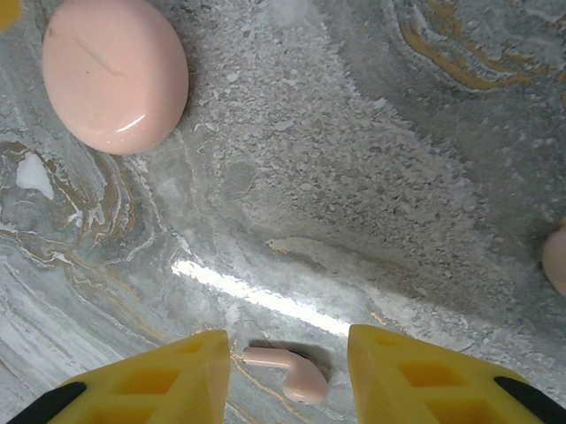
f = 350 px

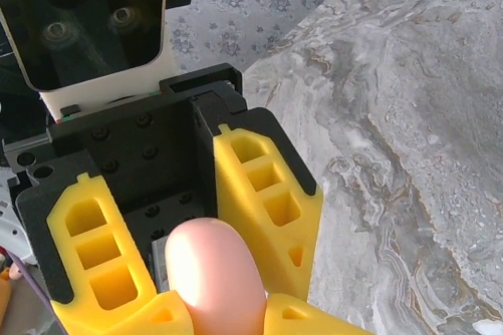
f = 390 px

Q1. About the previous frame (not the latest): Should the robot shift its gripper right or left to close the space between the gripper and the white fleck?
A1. left

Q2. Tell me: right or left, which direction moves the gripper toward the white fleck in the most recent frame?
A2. right

